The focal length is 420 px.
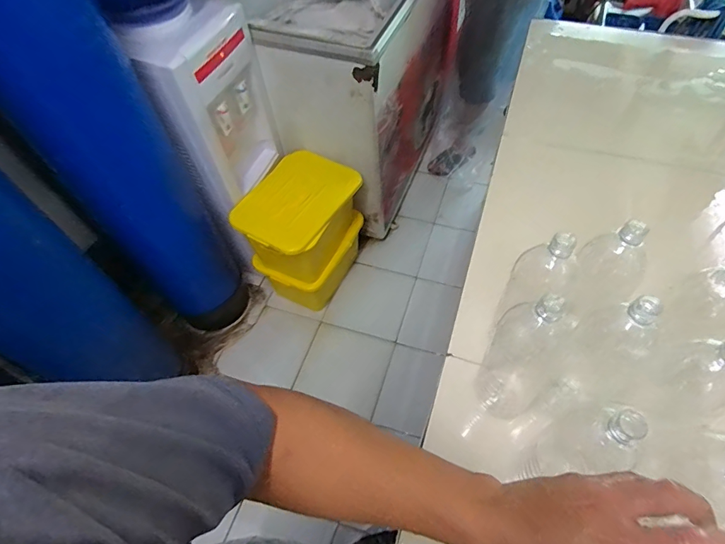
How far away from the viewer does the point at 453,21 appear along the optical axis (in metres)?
1.95

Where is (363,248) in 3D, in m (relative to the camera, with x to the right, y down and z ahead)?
(0.012, -0.105, 1.867)

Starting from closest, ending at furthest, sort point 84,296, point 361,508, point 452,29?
point 361,508, point 84,296, point 452,29

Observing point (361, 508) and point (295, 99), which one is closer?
point (361, 508)

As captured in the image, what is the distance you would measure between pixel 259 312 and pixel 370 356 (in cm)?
48.8

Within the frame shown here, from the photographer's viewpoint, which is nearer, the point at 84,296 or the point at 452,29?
the point at 84,296

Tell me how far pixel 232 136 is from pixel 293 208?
27.6 cm

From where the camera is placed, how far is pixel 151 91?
1.06 metres

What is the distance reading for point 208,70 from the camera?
42.37 inches

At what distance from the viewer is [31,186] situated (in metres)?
1.37

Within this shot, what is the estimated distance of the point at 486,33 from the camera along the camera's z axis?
5.267 ft

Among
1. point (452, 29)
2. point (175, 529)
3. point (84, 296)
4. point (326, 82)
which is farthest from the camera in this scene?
point (452, 29)

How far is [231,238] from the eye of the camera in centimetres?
150.2

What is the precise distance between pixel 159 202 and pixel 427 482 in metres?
1.40

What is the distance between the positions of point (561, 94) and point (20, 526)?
141.2 centimetres

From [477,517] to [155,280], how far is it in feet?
5.23

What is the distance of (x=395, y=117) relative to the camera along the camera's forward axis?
1473mm

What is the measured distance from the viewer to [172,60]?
0.99 meters

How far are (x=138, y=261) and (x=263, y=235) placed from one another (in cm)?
60.4

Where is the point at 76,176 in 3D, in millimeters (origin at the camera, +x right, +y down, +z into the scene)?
(-889, -299, 1387)

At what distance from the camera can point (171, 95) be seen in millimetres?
1067

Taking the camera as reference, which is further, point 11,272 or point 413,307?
point 413,307

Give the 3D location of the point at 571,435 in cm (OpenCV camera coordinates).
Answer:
(31.2, 24.4, 59.5)
